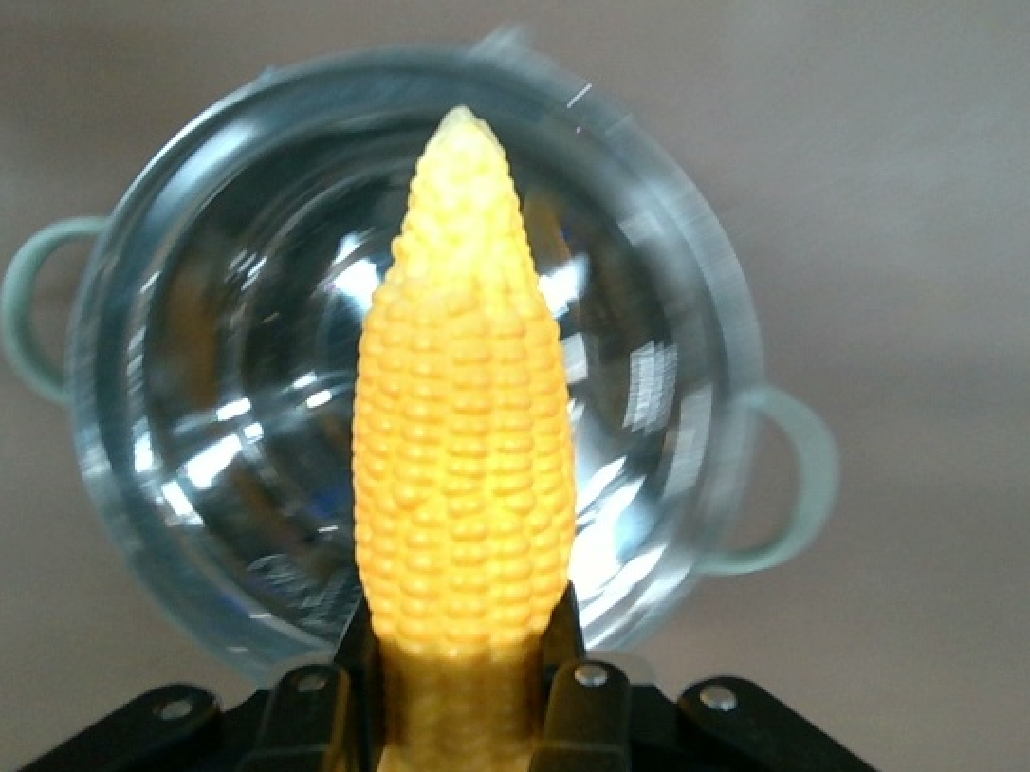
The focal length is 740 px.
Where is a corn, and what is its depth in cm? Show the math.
Location: (465, 497)
Edge pixels: (353, 453), (571, 453)
Span in pixels = 571 - 353 = 218 px
Real span ~ 4.2 cm
Distance from the camera = focal length * real span / span in pixels = 740 * 4.2 / 218 = 14.3 cm
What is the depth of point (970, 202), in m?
0.363
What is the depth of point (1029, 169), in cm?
36.0
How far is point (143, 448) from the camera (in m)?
0.278
